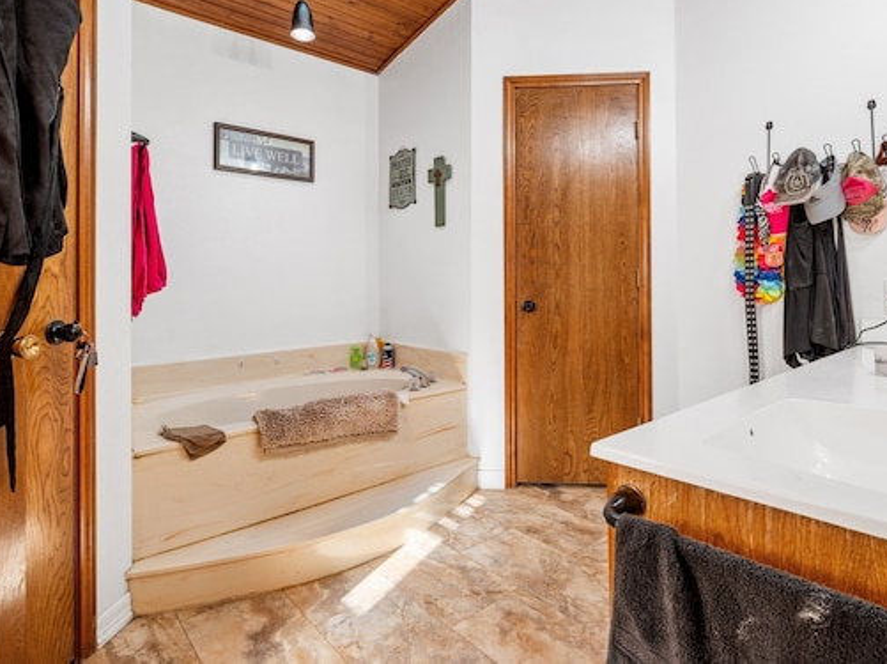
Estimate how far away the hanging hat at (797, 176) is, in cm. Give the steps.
Opposite edges: (797, 148), (797, 205)
Actual size ≈ 20.3 cm
Size in pixels = 205 - 148 = 57 px
Focal length ≈ 530 px
Depth = focal length · actual size / size in pixels = 530 · 20.3 / 57 = 188.8 cm
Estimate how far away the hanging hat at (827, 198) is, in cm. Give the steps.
Opposite edges: (805, 212), (842, 179)
Actual size ≈ 17.2 cm
Size in pixels = √((842 - 805)² + (212 - 179)²) = 50 px
Depth = focal length · actual size / size in pixels = 530 · 17.2 / 50 = 182.3 cm
